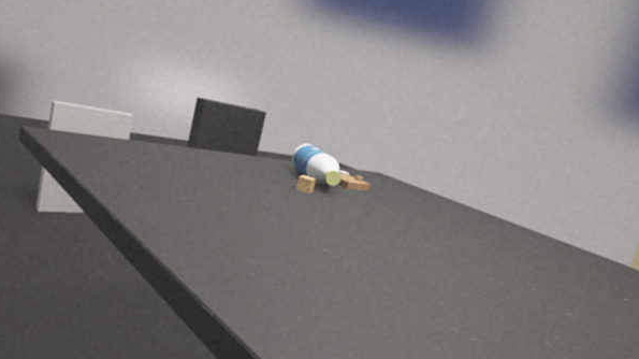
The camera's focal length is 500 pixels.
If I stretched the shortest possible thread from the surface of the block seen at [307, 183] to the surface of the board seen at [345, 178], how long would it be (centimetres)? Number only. 15.8
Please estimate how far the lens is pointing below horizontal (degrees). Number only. 9
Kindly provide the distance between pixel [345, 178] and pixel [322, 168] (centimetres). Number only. 14.0
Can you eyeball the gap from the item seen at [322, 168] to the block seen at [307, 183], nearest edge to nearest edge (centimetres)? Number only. 2.5
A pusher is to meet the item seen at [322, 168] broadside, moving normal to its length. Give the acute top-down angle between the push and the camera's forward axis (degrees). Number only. 73
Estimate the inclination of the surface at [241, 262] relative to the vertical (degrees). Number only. 90
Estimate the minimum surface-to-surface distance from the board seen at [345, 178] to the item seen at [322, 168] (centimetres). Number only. 1.4
